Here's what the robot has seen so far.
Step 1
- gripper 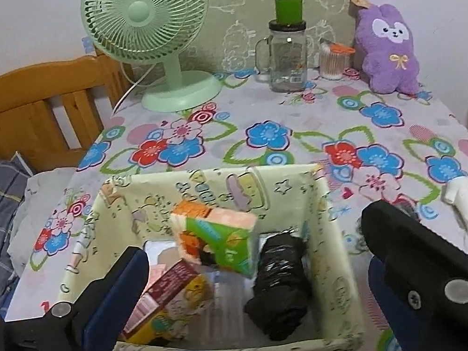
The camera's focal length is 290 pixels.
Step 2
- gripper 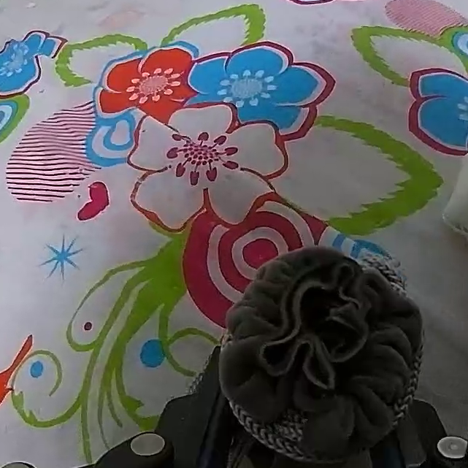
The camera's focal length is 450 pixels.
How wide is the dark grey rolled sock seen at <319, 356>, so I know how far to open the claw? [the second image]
0.038m
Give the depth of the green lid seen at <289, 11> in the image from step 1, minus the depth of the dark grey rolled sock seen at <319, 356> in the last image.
0.391m
